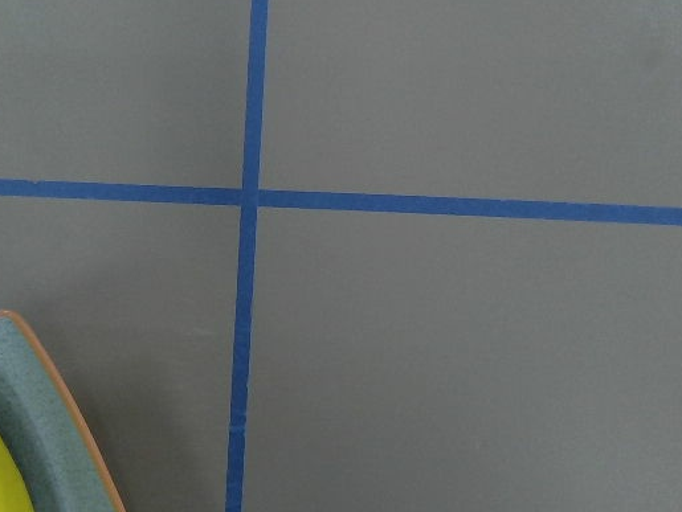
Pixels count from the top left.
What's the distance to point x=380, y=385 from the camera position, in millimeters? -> 360
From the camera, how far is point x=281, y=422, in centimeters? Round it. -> 36
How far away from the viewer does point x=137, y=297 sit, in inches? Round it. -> 15
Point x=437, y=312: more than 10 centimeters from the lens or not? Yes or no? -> Yes.
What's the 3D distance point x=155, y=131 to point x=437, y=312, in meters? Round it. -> 0.20
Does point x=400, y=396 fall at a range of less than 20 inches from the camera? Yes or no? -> Yes.
